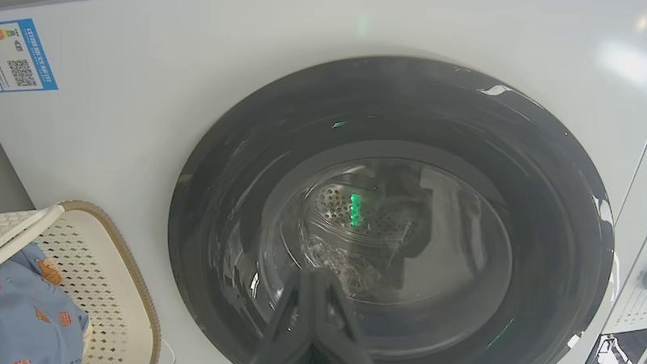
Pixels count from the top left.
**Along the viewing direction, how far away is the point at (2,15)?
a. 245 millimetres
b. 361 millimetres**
b

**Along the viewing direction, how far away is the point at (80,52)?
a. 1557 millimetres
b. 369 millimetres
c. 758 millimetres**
b

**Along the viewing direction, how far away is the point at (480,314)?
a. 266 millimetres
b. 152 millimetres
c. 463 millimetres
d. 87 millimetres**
c

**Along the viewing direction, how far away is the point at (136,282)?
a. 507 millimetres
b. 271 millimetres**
a

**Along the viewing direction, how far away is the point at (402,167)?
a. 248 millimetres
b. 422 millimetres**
b

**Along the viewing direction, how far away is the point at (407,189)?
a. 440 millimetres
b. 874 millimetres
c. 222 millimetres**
a

